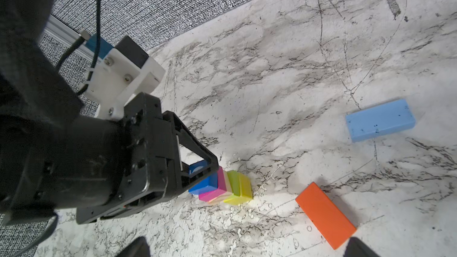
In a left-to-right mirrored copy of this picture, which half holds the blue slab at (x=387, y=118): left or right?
left
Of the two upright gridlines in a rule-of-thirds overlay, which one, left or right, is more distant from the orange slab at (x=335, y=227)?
left
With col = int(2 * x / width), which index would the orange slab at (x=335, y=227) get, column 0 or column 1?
column 1
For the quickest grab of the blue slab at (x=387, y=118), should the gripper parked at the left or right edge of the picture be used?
right
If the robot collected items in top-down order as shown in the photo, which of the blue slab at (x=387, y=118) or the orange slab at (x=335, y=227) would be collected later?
the orange slab
